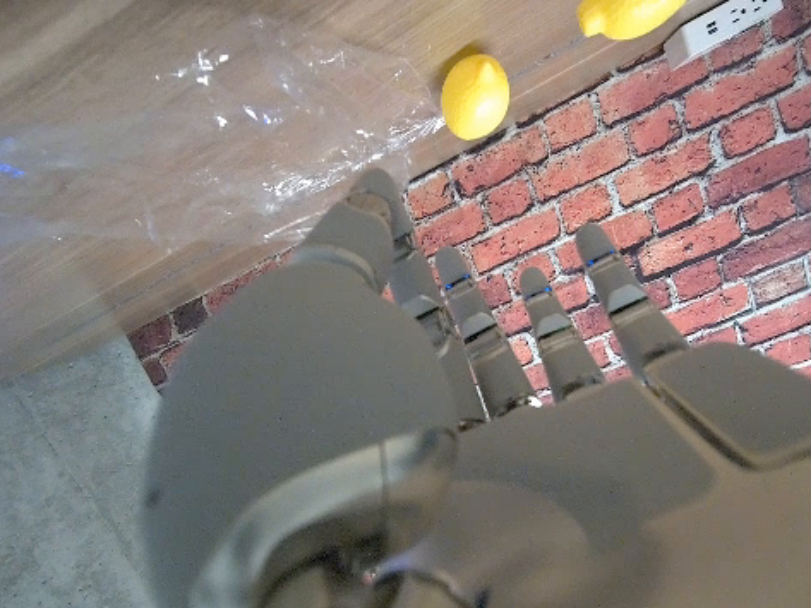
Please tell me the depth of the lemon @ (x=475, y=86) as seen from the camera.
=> It's roughly 0.315m from the lens.
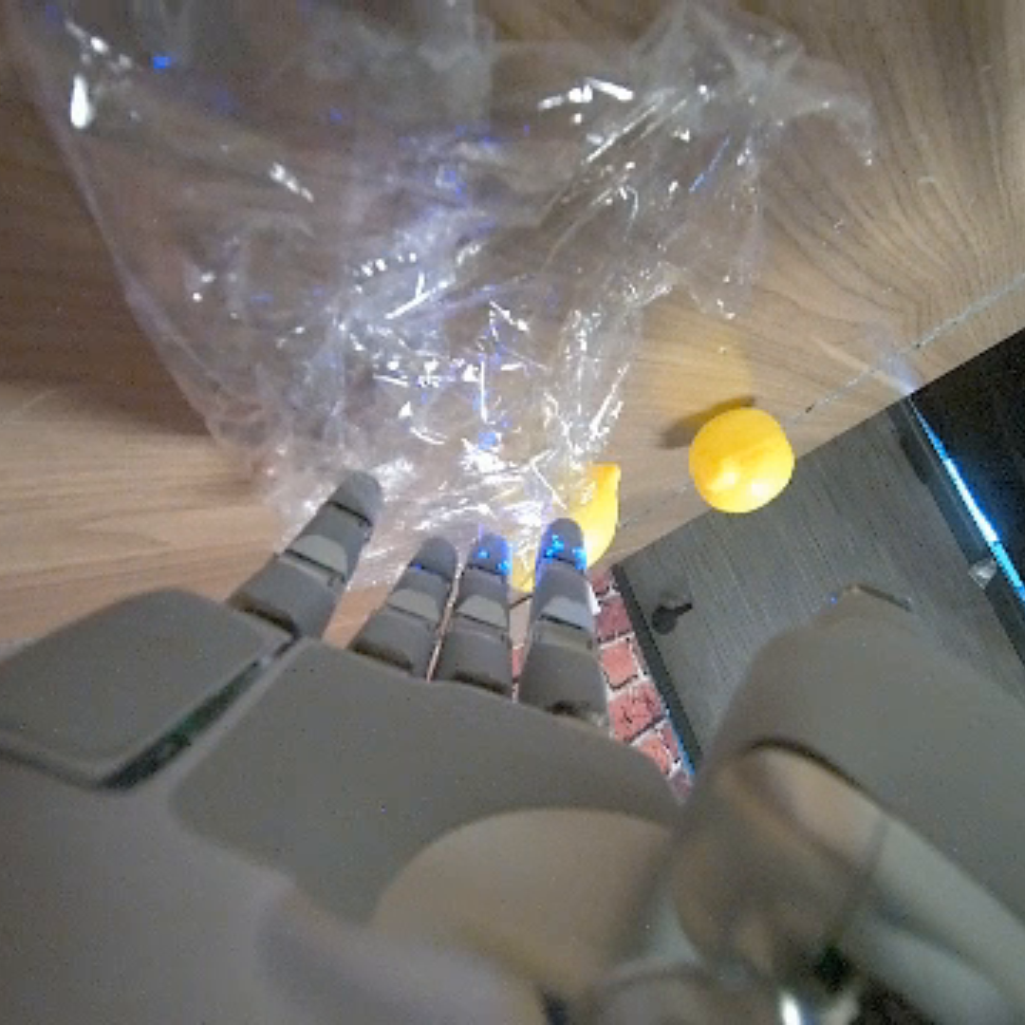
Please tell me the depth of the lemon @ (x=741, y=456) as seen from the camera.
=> It's roughly 0.363m from the lens.
